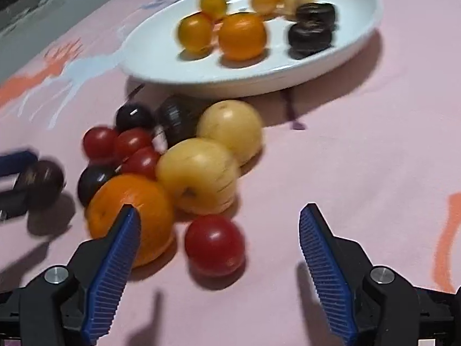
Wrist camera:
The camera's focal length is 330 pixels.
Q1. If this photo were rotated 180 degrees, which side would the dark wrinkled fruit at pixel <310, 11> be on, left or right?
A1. Left

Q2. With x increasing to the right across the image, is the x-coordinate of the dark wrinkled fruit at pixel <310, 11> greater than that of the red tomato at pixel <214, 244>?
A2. Yes

